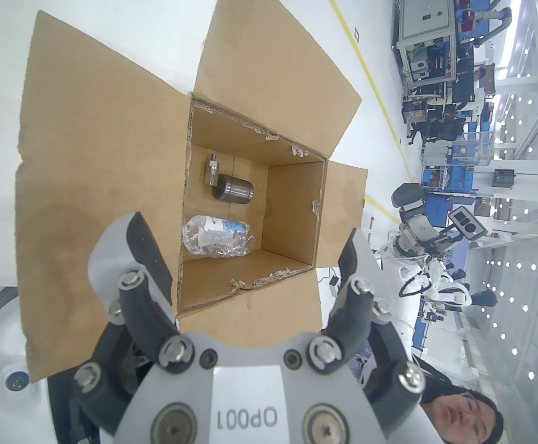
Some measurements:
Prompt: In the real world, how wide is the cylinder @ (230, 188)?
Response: 0.049m.

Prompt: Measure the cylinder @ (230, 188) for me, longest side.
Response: 0.077m.

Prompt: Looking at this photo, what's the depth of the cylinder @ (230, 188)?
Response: 0.388m.

